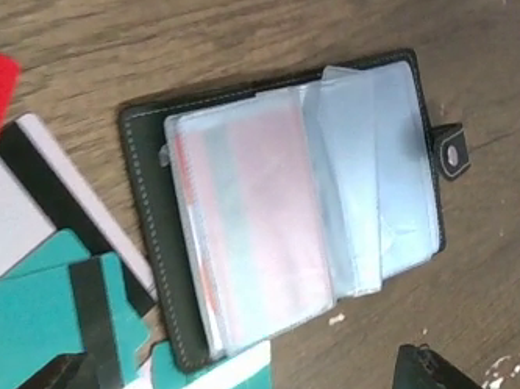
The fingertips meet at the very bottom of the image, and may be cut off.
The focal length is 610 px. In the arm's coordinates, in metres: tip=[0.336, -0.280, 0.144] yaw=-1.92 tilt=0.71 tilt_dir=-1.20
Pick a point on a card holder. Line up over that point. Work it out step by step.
Card holder: pixel (141, 119)
Spot straight below the gripper: (36, 272)
Error right in the image ≈ 0.037 m
Error up in the image ≈ 0.053 m
Image right, in the arm's axes = (cos(yaw), sin(yaw)) = (cos(-1.92), sin(-1.92)) = (-0.342, -0.940)
Image up, in the arm's axes = (-sin(yaw), cos(yaw)) = (0.940, -0.342)
Move = error right * image right + error up * image up = 0.037 * (-0.342, -0.940) + 0.053 * (0.940, -0.342) = (0.037, -0.053) m
New position = tip + move = (0.336, -0.280) + (0.037, -0.053) = (0.373, -0.333) m
Distance to move = sqrt(0.037^2 + (-0.053)^2) = 0.065 m
Lined up before the move (within 0.02 m)? 0.065 >= 0.02, so no
